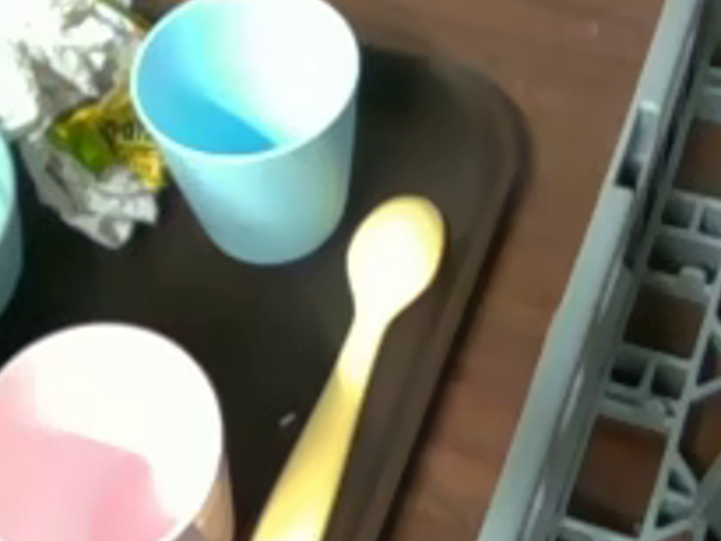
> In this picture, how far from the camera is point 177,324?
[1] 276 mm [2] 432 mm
[2] 432 mm
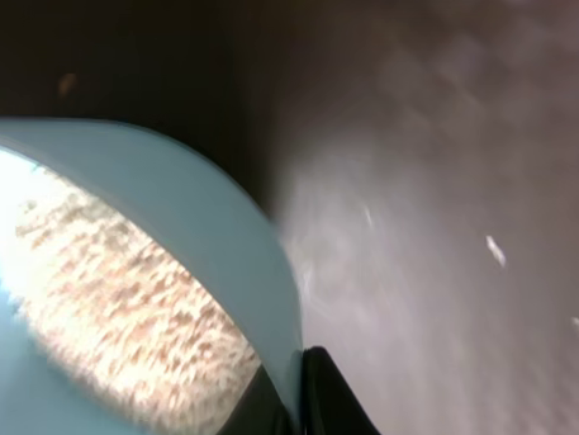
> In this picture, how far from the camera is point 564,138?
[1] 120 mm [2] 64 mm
[1] 120 mm
